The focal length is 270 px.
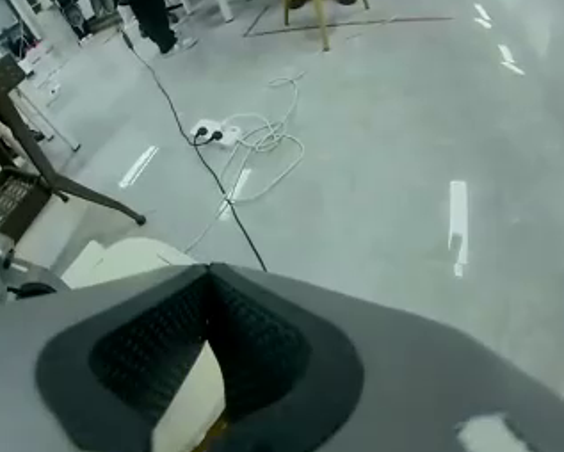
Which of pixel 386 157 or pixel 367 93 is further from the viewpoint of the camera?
pixel 367 93

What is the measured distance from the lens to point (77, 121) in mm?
1425

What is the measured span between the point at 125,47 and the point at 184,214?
8.460ft

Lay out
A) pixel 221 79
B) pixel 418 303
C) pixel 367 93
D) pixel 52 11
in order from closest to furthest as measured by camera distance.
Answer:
pixel 418 303
pixel 367 93
pixel 221 79
pixel 52 11

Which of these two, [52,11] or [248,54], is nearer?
[248,54]

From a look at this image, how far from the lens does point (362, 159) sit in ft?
2.59

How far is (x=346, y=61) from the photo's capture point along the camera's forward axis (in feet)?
3.36

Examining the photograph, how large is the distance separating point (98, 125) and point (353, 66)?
1.47m

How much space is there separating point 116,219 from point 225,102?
688mm

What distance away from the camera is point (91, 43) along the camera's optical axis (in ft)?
9.20

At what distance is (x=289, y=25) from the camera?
131.8 centimetres

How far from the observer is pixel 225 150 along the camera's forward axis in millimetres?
933

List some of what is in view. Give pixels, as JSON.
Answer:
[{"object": "bin", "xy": [104, 262]}]

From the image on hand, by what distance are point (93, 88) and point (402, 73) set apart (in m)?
2.29

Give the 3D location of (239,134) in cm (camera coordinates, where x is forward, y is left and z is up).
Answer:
(94.5, 15.0, 33.3)

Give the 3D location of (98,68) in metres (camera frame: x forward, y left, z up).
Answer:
(1.938, 1.818, 1.503)

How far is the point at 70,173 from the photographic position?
43.79 inches

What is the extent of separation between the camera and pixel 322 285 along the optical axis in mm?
657
